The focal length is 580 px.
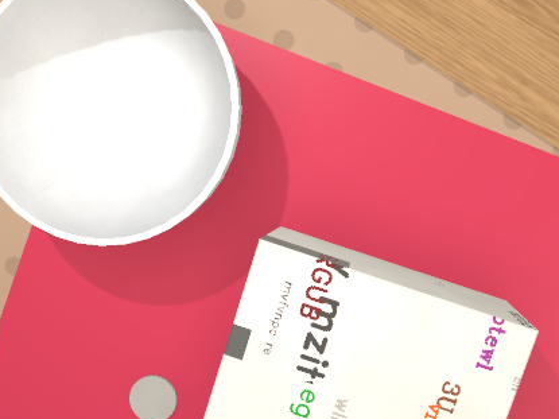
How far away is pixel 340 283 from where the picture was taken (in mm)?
234

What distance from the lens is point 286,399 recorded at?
0.24 meters

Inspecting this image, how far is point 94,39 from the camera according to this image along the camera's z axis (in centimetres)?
29.2

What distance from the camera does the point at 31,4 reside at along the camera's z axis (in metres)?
0.27

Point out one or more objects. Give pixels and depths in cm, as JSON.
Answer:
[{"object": "box", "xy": [350, 381], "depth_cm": 23.5}, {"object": "bowl", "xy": [101, 103], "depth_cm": 30.2}, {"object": "coin", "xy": [152, 399], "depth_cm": 31.0}]

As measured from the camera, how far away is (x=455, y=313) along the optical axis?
22.7cm

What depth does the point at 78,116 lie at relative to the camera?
0.995 ft

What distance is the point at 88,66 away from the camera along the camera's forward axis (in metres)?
0.30

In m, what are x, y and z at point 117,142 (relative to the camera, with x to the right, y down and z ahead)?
(-0.081, -0.034, 0.302)

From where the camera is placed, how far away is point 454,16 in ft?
3.59
